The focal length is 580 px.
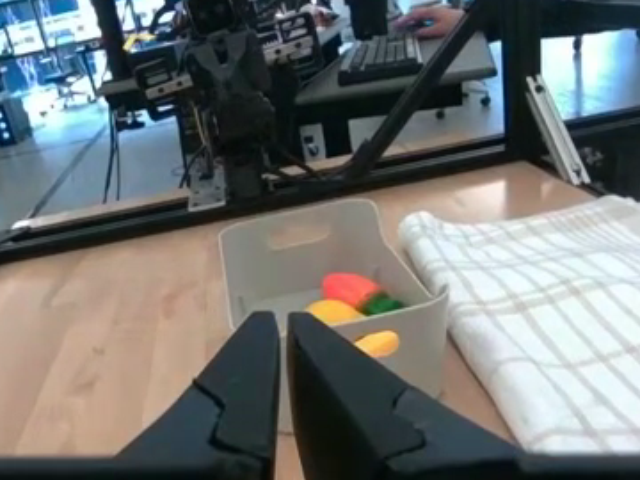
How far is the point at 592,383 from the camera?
0.381 meters

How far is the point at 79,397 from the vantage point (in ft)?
1.436

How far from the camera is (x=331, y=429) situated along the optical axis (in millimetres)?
78

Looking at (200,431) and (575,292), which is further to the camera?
(575,292)

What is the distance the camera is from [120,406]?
42.3 cm

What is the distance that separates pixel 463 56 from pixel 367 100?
186mm

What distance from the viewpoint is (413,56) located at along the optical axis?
1099mm

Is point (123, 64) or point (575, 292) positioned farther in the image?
point (123, 64)

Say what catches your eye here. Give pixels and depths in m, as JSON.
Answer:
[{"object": "tupperware", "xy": [329, 294], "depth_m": 0.471}]

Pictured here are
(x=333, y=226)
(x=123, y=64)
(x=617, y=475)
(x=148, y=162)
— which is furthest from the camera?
(x=148, y=162)

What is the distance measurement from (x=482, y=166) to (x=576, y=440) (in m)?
0.508

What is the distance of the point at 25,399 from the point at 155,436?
457mm

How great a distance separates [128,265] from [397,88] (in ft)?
1.997

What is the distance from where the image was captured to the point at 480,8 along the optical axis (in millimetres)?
715

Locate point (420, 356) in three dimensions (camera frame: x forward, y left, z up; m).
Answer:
(0.357, -0.058, -0.070)

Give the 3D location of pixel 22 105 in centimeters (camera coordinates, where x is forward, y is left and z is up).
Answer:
(475.1, 263.0, 119.2)

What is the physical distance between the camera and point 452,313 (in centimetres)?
44.7

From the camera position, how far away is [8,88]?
466.7cm
